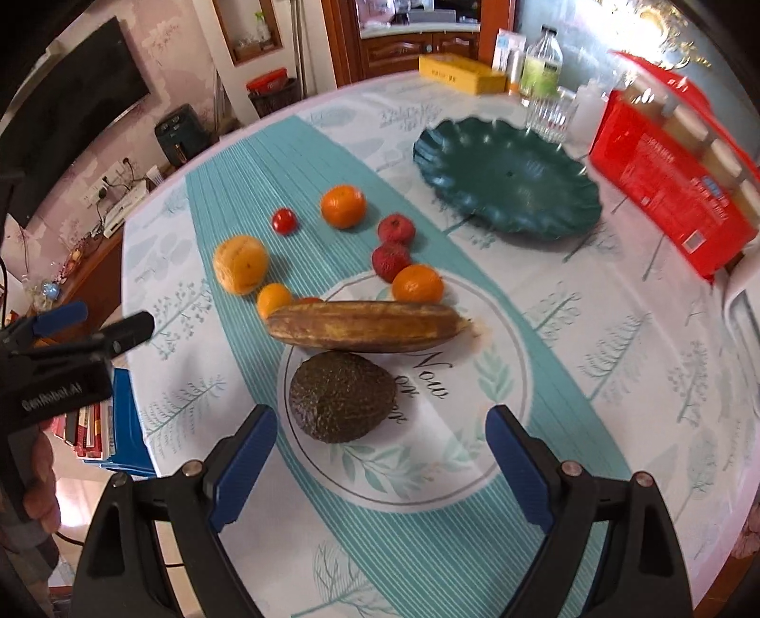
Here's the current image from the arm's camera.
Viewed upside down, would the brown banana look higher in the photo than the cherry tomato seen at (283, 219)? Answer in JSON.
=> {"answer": "yes"}
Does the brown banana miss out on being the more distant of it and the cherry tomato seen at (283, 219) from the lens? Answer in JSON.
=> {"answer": "yes"}
